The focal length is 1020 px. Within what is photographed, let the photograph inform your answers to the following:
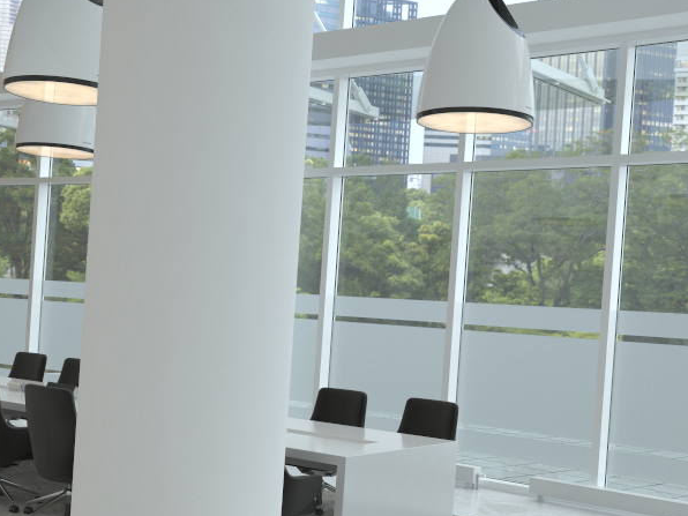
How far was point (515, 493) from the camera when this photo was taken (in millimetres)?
9794

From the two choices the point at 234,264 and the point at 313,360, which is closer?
the point at 234,264

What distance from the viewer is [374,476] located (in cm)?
639

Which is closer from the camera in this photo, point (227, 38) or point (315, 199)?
point (227, 38)

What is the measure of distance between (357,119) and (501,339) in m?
2.98

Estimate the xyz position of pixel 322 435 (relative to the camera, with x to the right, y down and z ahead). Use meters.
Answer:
(-0.15, 1.26, 7.20)

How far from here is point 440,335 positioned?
10.6 metres

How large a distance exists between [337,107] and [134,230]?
863cm

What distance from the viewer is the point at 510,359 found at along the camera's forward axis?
10127 millimetres

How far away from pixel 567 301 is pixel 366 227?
2.43m

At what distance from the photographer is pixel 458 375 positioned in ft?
34.2

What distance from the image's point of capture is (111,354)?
290 centimetres

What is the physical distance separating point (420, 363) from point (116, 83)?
26.3 feet

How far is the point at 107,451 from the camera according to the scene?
288cm

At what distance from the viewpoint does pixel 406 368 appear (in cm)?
1079

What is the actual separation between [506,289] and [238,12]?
7.61m

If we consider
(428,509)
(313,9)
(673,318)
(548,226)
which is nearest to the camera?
(313,9)

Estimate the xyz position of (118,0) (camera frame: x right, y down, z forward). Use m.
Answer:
(-0.66, -0.75, 3.01)

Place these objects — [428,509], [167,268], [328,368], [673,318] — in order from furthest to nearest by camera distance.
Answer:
[328,368], [673,318], [428,509], [167,268]

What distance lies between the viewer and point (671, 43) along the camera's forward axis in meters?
9.51

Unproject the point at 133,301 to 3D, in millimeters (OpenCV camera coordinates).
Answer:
(-600, 124, 2879)

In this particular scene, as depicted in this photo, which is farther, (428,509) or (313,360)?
(313,360)

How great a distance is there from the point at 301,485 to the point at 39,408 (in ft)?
6.78
